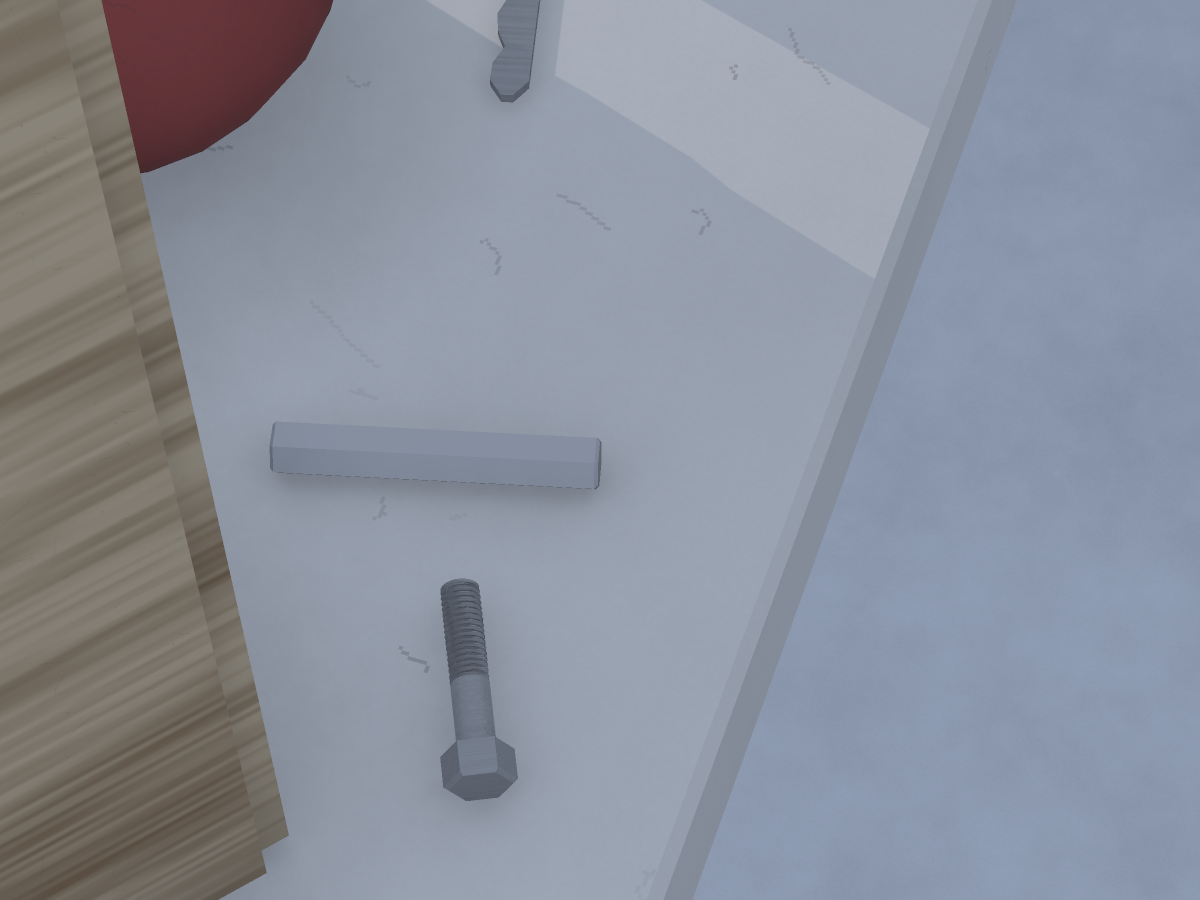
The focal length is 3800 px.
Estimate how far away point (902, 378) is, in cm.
168.3
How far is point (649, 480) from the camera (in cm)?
57.7
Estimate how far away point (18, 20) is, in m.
0.372
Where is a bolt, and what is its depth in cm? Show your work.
Position in the image: (472, 707)
Edges: (458, 579), (482, 798)
Span in pixels = sqrt((482 - 458)^2 + (798 - 579)^2) = 220 px
Real span: about 3.4 cm
Depth = focal length * real span / span in pixels = 3800 * 3.4 / 220 = 58.7 cm
